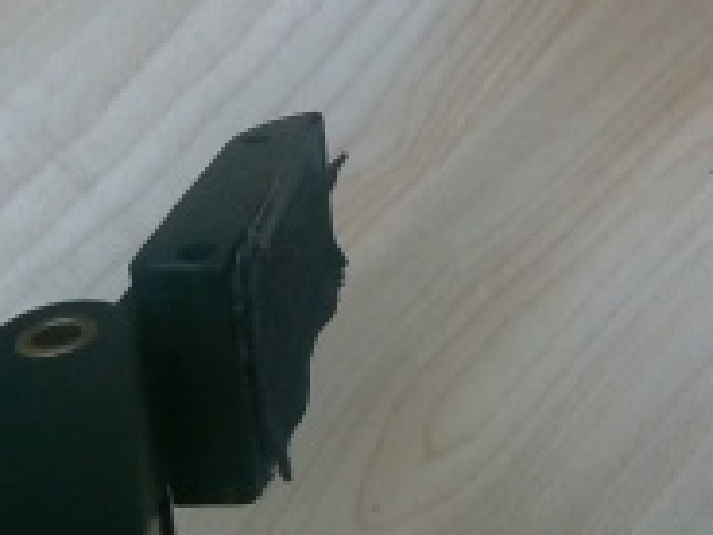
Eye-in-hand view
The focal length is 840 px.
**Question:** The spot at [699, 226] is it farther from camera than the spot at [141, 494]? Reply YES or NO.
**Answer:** YES

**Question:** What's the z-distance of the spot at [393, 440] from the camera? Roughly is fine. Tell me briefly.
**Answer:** 19 centimetres.

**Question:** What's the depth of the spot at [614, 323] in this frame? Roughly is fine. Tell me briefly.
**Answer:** Around 19 centimetres.

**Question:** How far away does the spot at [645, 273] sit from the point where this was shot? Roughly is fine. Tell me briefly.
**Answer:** About 20 centimetres from the camera.

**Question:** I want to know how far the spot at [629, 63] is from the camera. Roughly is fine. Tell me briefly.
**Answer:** About 20 centimetres.

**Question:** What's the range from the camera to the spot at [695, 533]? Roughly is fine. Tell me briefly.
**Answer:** Roughly 18 centimetres from the viewpoint.

